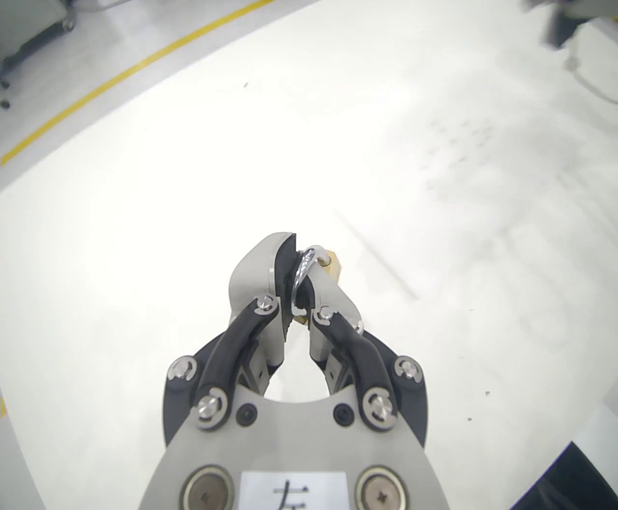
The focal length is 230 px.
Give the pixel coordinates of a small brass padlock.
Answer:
[334, 265]

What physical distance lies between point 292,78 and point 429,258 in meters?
0.28

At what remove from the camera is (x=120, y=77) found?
142.5 centimetres

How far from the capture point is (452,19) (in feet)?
1.01

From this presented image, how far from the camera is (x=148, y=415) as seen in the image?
0.20 meters

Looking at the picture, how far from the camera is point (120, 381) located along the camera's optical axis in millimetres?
205

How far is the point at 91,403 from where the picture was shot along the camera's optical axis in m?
0.20

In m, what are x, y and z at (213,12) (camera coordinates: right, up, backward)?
(-0.630, 1.770, -1.543)

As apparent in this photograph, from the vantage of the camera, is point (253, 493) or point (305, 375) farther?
point (305, 375)

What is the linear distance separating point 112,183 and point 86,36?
8.805 ft

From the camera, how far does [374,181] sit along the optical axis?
0.24 m

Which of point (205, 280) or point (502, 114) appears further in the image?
point (502, 114)

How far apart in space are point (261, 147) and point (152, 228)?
15.0cm

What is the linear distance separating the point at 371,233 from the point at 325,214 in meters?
0.05

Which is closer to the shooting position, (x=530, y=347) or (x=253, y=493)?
(x=253, y=493)

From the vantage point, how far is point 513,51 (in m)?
0.28

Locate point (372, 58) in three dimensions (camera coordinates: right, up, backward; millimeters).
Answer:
(96, 259, -290)

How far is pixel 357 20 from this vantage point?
31.4 centimetres
